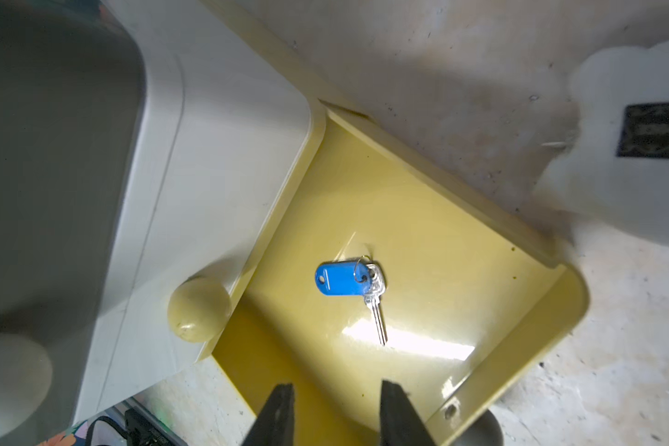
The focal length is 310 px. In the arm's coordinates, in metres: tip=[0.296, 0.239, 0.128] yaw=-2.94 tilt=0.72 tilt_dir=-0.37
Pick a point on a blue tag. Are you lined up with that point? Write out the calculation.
Blue tag: at (343, 279)
Going straight down, the gripper lands at: (445, 296)
Gap right in the image ~ -0.069 m
Gap up in the image ~ 0.001 m
Image right, in the arm's axes = (cos(yaw), sin(yaw)) = (cos(-2.94), sin(-2.94)) = (-0.980, -0.200)
Image up, in the arm's axes = (-sin(yaw), cos(yaw)) = (0.200, -0.980)
Move = gap right * image right + gap up * image up = -0.069 * (-0.980, -0.200) + 0.001 * (0.200, -0.980) = (0.068, 0.013) m
Goal = tip + move = (0.296, 0.239) + (0.068, 0.013) = (0.364, 0.252) m
Length of the move = sqrt(0.068**2 + 0.013**2) = 0.069 m
Lined up (within 0.02 m)? 0.069 >= 0.02, so no
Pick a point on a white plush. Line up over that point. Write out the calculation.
White plush: at (661, 146)
Going straight down, the gripper lands at: (445, 296)
Gap right in the image ~ 0.081 m
Gap up in the image ~ 0.074 m
Image right, in the arm's axes = (cos(yaw), sin(yaw)) = (cos(-2.94), sin(-2.94)) = (-0.980, -0.200)
Image up, in the arm's axes = (-sin(yaw), cos(yaw)) = (0.200, -0.980)
Move = gap right * image right + gap up * image up = 0.081 * (-0.980, -0.200) + 0.074 * (0.200, -0.980) = (-0.065, -0.089) m
Goal = tip + move = (0.296, 0.239) + (-0.065, -0.089) = (0.231, 0.150) m
Length of the move = sqrt((-0.065)**2 + (-0.089)**2) = 0.110 m
Lined up already (within 0.02 m)? 0.110 >= 0.02, so no
